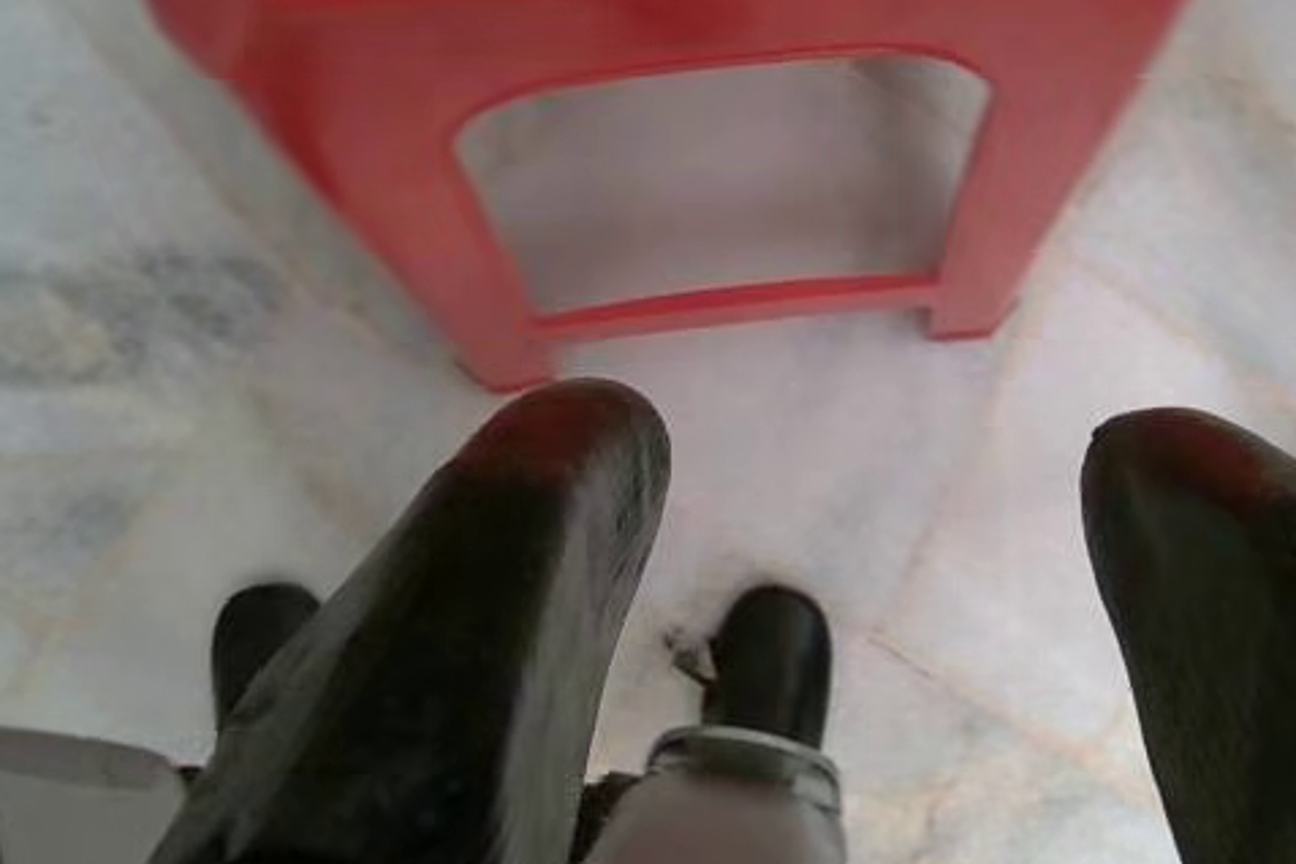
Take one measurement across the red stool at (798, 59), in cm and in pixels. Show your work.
Real span ~ 25.2 cm
Endpoints: (196, 59), (1147, 59)
Apparent span = 1147 - 196 = 951 px
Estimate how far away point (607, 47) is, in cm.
26.1
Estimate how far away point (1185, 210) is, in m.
0.67
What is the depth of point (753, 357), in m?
0.65
